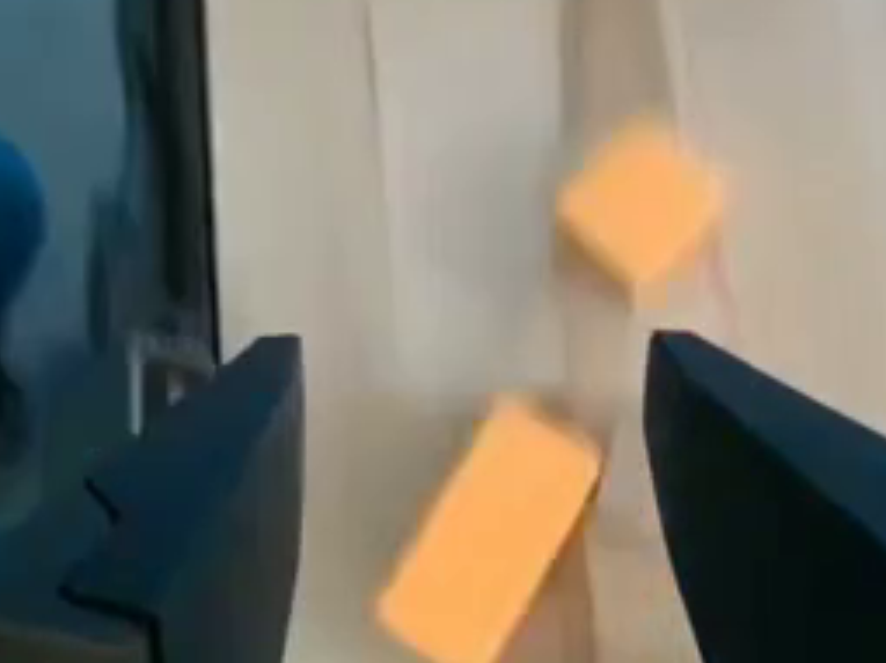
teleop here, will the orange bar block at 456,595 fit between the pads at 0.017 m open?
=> No
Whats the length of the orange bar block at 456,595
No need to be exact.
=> Around 0.06 m
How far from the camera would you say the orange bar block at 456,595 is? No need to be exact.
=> Around 0.26 m
